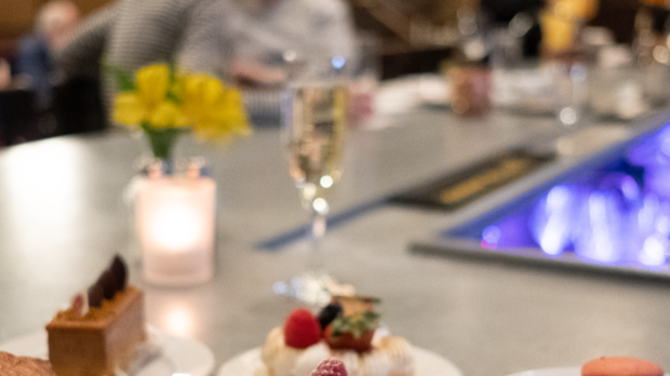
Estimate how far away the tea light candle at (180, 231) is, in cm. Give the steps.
Edge pixels: (175, 176), (175, 286)
True span ≈ 15.5 cm
Span in pixels = 286 − 176 = 110 px
Focal length ≈ 970 px
Depth = focal length × true span / span in pixels = 970 × 15.5 / 110 = 136.7 cm
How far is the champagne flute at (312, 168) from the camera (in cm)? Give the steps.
Edge pixels: (312, 67), (317, 308)
True span ≈ 31.8 cm
Span in pixels = √((317 − 312)² + (308 − 67)²) = 241 px
Depth = focal length × true span / span in pixels = 970 × 31.8 / 241 = 128.0 cm
